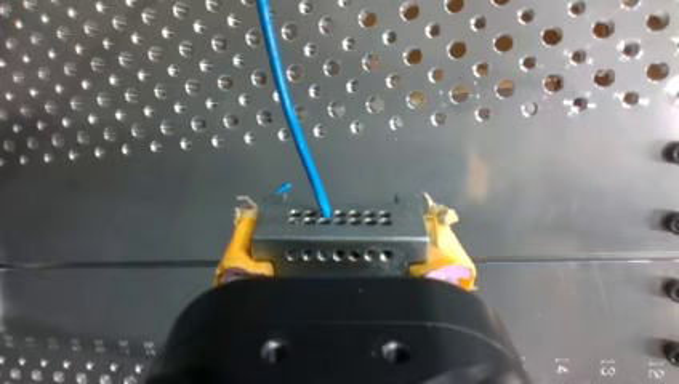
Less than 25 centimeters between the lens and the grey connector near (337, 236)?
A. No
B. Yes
B.
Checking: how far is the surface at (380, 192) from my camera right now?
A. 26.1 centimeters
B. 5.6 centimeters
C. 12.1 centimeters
A.
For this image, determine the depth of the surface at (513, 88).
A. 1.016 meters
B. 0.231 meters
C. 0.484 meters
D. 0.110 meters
B.
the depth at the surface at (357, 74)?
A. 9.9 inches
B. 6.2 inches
A.
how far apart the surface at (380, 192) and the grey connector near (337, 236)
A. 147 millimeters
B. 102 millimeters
A.
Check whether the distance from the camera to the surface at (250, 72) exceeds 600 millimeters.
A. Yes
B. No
B.
